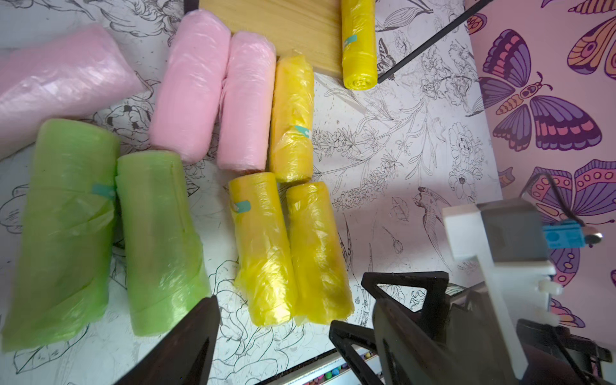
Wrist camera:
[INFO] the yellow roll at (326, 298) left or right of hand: Right
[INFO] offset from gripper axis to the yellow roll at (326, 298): 2.9 centimeters to the right / 10.7 centimeters down
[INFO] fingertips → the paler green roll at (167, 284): 12.6 centimeters
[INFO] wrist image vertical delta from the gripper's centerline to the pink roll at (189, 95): 7.0 centimeters up
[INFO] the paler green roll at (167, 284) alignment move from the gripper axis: 10.1 centimeters to the left / 5.0 centimeters down
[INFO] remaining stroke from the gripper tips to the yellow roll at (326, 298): 8.8 centimeters
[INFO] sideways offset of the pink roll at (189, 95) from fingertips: 10.1 centimeters to the left
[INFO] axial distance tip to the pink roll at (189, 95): 15.4 centimeters
